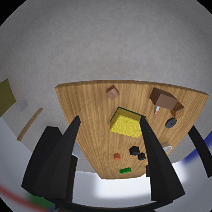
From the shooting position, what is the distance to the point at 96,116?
25.5 centimetres

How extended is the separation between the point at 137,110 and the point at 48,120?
70.31 inches

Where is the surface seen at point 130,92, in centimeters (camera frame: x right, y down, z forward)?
(5.9, -3.4, 20.7)

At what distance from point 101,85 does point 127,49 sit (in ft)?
2.892

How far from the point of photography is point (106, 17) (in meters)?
0.607

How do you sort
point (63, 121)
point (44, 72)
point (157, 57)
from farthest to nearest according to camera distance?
point (63, 121) → point (44, 72) → point (157, 57)

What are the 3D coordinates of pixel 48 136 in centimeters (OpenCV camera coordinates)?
(-112.9, 55.6, 137.1)

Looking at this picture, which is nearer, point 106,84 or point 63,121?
point 106,84

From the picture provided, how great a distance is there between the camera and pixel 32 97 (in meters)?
1.199

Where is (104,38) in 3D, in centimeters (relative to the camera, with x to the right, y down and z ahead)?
(-2.5, -74.4, 75.5)

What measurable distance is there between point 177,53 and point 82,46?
1.189 metres

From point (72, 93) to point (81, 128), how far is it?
0.433ft

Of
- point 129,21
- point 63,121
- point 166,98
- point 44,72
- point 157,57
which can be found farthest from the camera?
point 63,121

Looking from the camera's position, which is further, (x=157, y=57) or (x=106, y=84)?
(x=157, y=57)

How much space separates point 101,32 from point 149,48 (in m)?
0.572

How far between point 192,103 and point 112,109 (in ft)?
0.990

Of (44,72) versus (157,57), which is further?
(44,72)

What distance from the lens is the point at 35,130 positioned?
1.756 meters

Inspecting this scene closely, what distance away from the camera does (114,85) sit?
0.201m

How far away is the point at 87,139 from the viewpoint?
1.063 feet

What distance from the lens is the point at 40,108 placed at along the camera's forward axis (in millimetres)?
1309

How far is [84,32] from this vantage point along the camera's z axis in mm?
713

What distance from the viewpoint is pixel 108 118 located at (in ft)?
0.844
